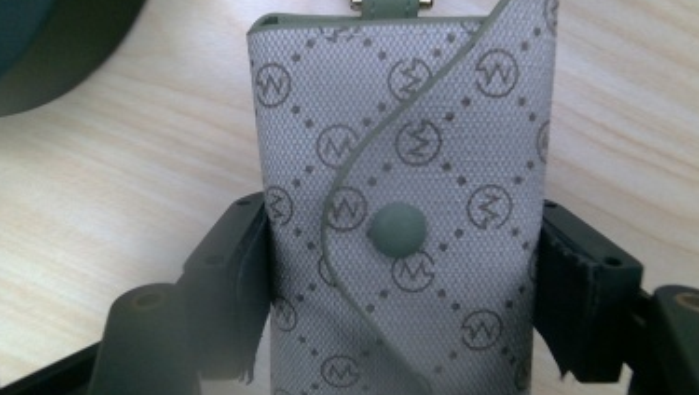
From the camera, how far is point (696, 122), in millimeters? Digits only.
120
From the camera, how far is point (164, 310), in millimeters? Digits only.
64
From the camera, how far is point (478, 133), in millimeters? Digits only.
72
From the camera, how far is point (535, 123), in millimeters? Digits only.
72
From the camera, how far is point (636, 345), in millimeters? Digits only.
67
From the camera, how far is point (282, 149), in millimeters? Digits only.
76
